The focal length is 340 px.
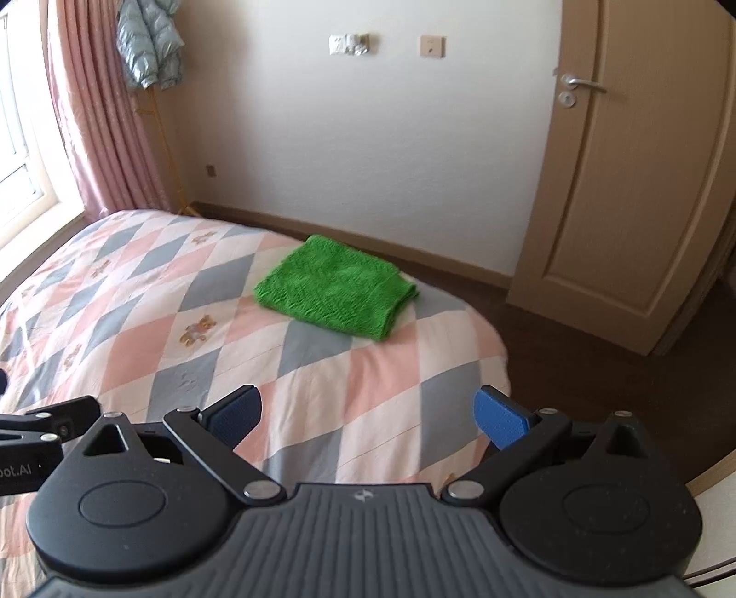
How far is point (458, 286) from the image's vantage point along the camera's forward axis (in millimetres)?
1656

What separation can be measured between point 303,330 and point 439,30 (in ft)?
3.902

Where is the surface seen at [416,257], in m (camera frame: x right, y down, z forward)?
(0.265, -0.290, 1.805)

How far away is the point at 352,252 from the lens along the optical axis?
0.760 m

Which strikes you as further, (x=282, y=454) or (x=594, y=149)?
(x=594, y=149)

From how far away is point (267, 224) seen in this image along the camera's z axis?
2171 mm

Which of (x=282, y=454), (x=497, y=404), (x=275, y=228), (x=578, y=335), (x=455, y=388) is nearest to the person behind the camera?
(x=497, y=404)

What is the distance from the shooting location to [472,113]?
3.725 feet

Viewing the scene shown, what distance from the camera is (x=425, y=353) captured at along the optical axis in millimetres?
592

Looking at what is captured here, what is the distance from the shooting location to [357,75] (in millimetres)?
1210

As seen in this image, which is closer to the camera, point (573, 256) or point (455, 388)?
point (455, 388)

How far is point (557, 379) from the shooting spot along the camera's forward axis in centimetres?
123.1

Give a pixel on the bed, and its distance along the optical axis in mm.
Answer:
(137,294), 692 mm

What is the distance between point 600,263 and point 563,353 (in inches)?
16.64

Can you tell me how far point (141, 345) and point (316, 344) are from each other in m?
0.374

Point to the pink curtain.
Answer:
[87,120]

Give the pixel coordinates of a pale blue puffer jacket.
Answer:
(147, 44)

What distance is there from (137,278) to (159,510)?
0.918 meters

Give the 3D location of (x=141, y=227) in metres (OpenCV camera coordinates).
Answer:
(-0.782, -0.292, 0.976)

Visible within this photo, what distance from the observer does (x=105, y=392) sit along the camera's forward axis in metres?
0.517
